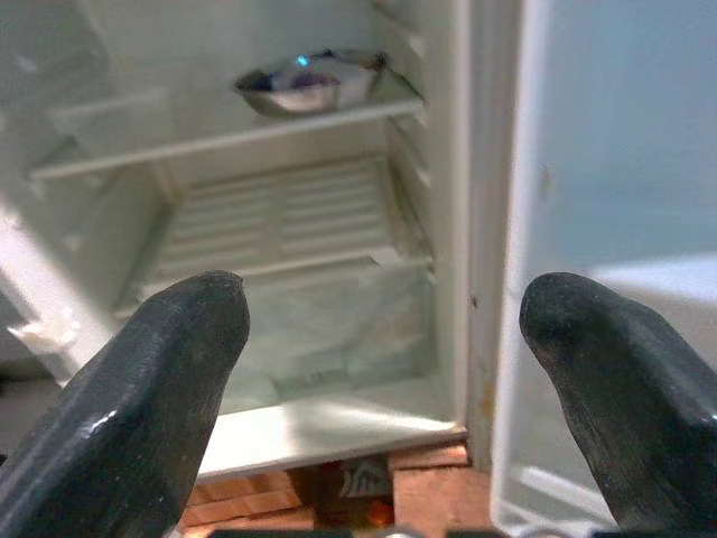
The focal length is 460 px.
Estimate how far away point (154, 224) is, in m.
0.645
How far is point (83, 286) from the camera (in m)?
0.481
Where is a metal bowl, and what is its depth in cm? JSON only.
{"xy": [297, 84], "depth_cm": 43.1}
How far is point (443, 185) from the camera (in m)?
0.428
